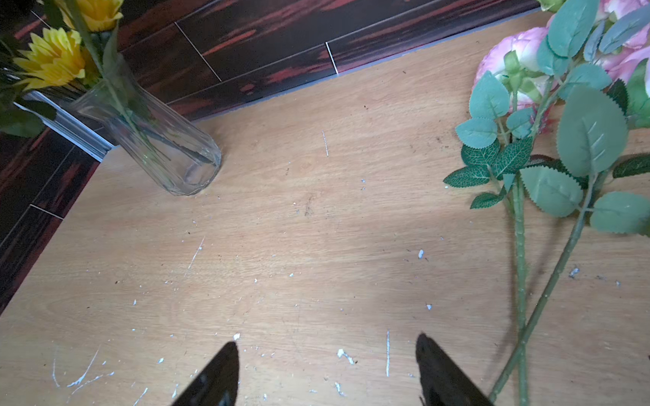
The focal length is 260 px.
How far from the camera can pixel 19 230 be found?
1.768 feet

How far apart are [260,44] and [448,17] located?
30.5 cm

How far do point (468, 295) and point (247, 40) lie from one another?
47.8cm

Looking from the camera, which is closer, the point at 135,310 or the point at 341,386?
the point at 341,386

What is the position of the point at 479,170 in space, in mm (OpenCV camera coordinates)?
(155, -31, 259)

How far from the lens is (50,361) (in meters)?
0.349

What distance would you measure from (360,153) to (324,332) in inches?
8.15

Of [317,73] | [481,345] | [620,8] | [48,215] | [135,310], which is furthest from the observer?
[48,215]

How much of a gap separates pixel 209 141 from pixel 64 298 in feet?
1.122

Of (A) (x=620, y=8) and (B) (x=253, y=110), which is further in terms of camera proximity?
(B) (x=253, y=110)

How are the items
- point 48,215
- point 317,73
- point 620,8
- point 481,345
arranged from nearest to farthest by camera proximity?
point 481,345
point 620,8
point 317,73
point 48,215

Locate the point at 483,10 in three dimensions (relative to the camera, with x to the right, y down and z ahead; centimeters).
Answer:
(23.2, -26.5, 38.3)

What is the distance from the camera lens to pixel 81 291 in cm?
40.5

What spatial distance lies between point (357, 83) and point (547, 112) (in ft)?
0.834

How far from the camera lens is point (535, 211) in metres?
0.228

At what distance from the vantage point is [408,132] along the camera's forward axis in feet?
1.077

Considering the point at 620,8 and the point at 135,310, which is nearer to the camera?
the point at 620,8

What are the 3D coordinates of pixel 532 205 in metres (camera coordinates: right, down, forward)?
(0.186, 0.002, 0.232)

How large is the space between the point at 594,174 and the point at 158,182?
1.672 ft

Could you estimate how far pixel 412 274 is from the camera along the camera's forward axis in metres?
0.238

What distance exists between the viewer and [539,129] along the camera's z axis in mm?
246

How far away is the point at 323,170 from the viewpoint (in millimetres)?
348

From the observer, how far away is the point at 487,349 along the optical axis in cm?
19.2
